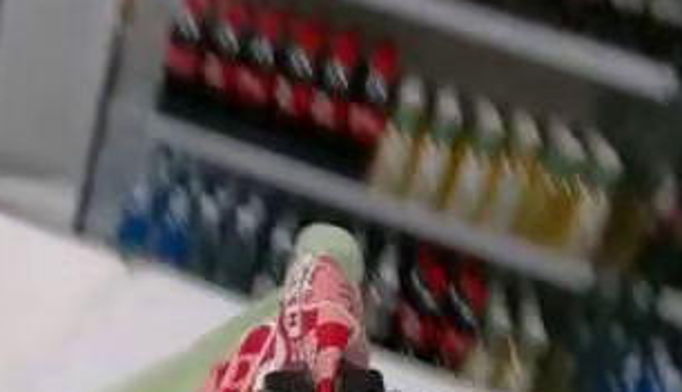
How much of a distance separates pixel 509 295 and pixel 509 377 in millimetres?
187

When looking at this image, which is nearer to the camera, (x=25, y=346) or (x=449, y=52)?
(x=25, y=346)

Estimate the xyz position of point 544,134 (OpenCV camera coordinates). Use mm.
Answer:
(377, -114, 1414)

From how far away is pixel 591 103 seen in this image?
1.591m

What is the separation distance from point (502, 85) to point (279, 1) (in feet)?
1.677

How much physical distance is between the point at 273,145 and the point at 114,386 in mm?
909

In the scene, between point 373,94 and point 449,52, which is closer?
point 373,94

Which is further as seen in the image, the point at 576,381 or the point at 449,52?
the point at 449,52

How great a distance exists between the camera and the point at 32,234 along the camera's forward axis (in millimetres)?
653

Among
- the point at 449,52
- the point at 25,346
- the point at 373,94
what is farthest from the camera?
the point at 449,52

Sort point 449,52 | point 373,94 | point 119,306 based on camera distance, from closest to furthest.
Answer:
point 119,306 < point 373,94 < point 449,52

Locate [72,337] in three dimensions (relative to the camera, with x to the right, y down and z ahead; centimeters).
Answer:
(-20.3, 10.7, 53.8)

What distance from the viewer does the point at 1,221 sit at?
25.81 inches

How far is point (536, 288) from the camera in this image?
158.7 centimetres

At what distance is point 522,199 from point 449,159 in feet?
0.495

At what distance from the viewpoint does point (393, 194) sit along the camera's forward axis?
4.527 feet

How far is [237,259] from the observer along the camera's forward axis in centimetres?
142.6

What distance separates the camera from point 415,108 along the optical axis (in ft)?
4.391

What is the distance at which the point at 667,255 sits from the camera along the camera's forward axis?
4.102 feet

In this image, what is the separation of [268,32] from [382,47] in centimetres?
25.0

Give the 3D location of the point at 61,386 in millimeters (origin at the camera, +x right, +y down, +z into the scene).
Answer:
(-191, 130, 486)

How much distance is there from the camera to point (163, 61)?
138.7 cm

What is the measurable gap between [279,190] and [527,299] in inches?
22.25
